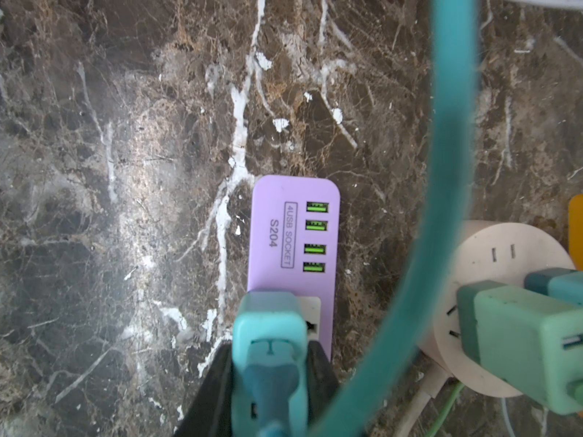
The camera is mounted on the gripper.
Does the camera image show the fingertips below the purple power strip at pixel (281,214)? Yes.
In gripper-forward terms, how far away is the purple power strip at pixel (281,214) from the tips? 5.3 cm more.
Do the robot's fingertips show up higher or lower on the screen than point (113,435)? In the camera image, the robot's fingertips appear higher than point (113,435).
